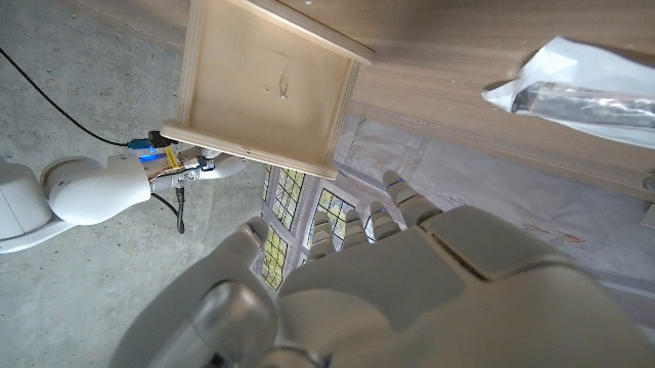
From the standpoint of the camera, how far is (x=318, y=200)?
971mm

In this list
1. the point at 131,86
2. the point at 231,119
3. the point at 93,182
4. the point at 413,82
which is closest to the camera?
the point at 231,119

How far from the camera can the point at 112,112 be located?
745 mm

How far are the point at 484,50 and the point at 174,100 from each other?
100.5cm

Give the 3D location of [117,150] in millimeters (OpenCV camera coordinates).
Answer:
(-711, -126, 789)

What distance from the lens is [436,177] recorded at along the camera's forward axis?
0.707 m

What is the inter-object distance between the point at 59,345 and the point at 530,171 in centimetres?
167.2

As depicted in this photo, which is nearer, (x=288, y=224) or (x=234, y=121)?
(x=234, y=121)

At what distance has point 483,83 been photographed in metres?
0.185

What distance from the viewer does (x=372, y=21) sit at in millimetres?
152

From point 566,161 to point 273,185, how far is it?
1029mm

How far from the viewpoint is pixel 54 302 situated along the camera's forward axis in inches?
32.11

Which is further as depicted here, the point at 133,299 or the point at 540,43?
the point at 133,299

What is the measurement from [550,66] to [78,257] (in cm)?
125.3

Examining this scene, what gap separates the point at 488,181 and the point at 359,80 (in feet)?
1.752

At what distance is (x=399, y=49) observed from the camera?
0.178 metres

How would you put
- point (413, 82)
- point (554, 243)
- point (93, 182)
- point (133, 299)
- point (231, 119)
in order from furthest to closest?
1. point (133, 299)
2. point (554, 243)
3. point (93, 182)
4. point (413, 82)
5. point (231, 119)

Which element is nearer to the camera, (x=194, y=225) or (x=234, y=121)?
(x=234, y=121)

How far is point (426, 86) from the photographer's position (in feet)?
0.796

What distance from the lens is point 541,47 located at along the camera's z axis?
4.63 inches

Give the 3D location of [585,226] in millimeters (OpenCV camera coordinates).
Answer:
(619, 78, 536)

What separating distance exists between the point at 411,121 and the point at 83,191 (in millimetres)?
570

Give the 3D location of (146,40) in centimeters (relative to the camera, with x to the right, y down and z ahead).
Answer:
(-57.0, -44.7, 73.8)
